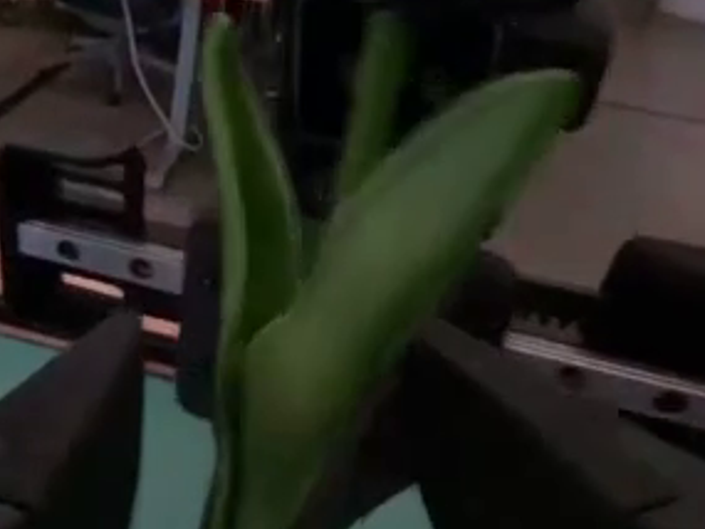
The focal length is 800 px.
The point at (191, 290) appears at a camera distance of 0.160 metres.
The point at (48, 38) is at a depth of 3.912 metres.
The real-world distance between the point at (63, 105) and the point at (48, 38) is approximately 0.911 metres.
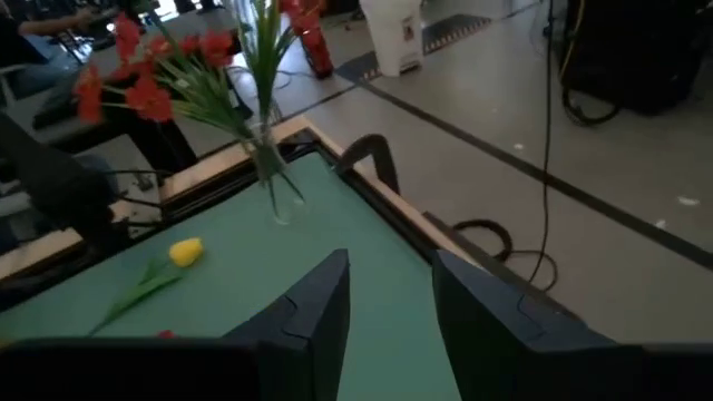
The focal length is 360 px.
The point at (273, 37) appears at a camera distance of 0.359 metres.
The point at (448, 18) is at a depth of 3.656 metres.
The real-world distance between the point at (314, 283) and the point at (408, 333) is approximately 0.309 metres.
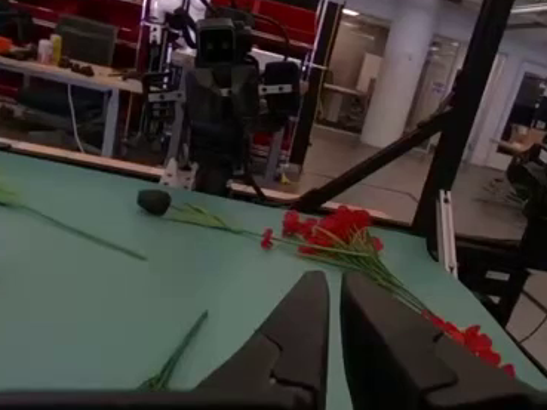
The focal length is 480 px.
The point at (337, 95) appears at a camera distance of 5.177 metres.
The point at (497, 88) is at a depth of 4.749 metres.
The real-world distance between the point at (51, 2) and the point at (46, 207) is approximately 3.714 metres.
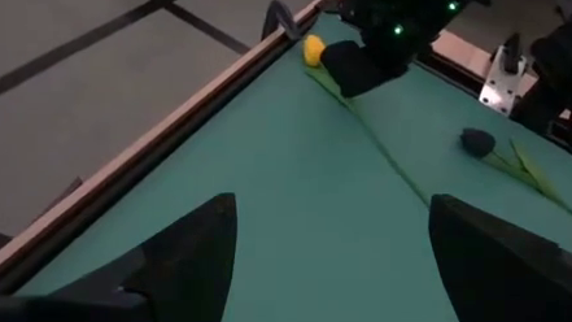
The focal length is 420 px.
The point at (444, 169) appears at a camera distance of 0.545 metres.
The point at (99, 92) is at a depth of 1.618 metres.
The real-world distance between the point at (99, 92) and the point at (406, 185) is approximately 1.430 metres.
